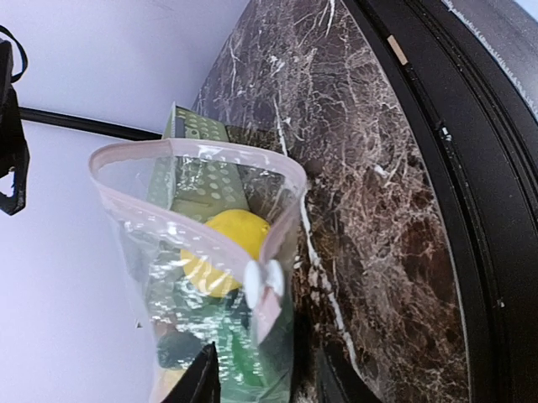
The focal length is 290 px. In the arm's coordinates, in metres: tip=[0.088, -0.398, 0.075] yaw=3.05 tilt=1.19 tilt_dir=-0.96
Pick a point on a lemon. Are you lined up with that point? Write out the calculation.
Lemon: at (239, 226)
Spot straight below the gripper: (387, 333)
Offset right in the image ≈ -0.088 m
Offset up in the image ≈ 0.075 m
Image right, in the arm's axes = (cos(yaw), sin(yaw)) = (cos(3.05), sin(3.05)) = (-0.996, 0.091)
Image up, in the arm's axes = (-sin(yaw), cos(yaw)) = (-0.091, -0.996)
Move = offset right × image right + offset up × image up = -0.088 × (-0.996, 0.091) + 0.075 × (-0.091, -0.996) = (0.081, -0.083) m
Goal = tip + move = (0.088, -0.398) + (0.081, -0.083) = (0.169, -0.481) m
Length of the move = √(0.081² + (-0.083)²) = 0.116 m
Lined up (within 0.02 m)? 0.116 ≥ 0.02, so no
